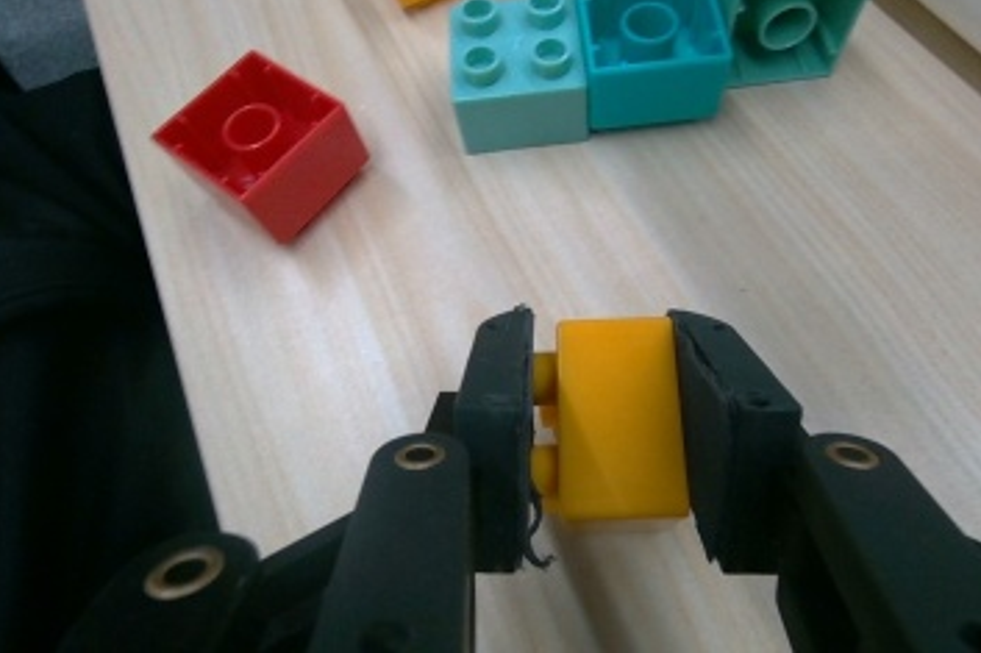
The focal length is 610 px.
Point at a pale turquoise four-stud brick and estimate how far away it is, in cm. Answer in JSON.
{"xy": [518, 62], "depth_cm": 14.0}
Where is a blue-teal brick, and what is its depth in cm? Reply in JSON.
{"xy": [654, 51], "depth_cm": 13.9}
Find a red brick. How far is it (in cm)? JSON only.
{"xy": [262, 143], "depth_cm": 13.3}
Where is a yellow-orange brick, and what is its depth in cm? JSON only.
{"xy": [618, 415], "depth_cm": 9.2}
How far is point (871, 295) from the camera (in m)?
0.132
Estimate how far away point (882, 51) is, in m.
0.159
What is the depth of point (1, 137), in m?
0.241
